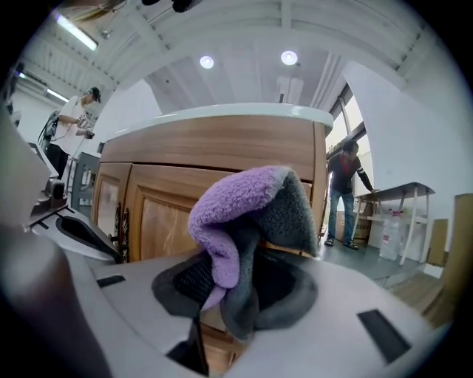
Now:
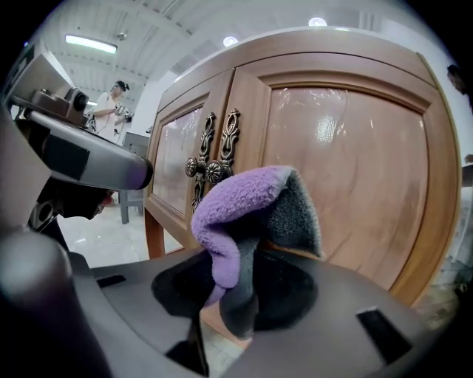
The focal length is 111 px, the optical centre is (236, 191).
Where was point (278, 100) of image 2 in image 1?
[143, 211]
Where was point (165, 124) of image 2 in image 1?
[103, 181]
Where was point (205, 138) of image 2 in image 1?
[116, 221]
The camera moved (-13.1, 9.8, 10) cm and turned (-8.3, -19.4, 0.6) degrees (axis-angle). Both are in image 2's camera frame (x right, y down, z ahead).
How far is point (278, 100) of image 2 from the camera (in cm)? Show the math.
Match in image 1: (143, 211)
Lens distortion: too large to triangulate
Depth by eye ≈ 8.8 cm
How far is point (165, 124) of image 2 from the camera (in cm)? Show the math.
Match in image 1: (103, 181)
Lens distortion: too large to triangulate
Depth by eye ≈ 22.1 cm
